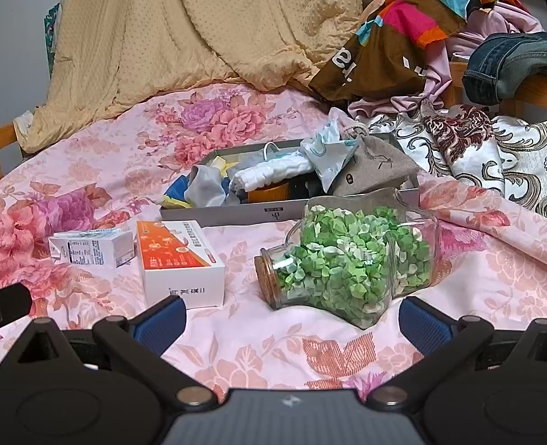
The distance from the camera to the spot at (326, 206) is 0.387 m.
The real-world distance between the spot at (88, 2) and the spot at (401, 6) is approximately 1.173 m.
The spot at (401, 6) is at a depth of 0.619 m.
